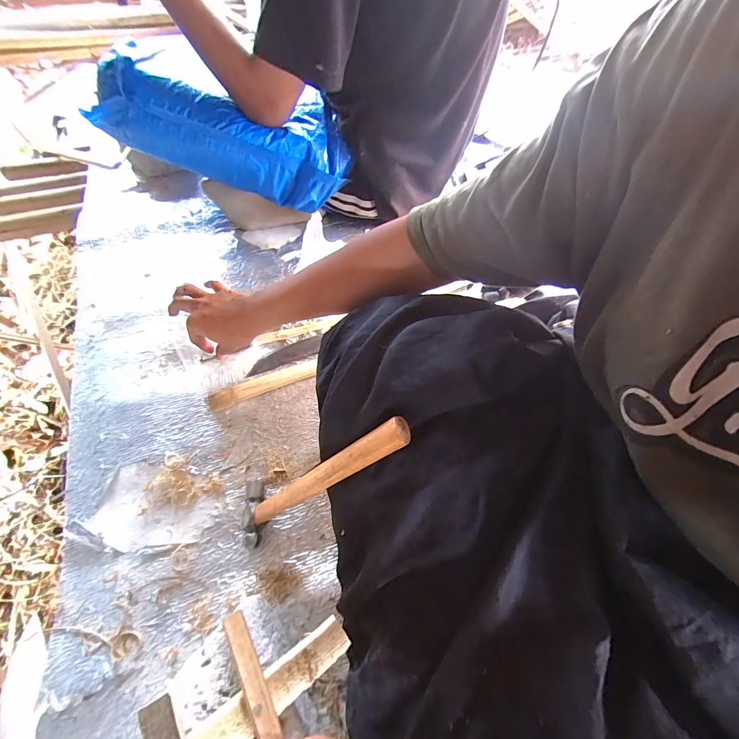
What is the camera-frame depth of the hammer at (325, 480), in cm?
34.9
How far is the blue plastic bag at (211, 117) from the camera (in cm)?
56.9
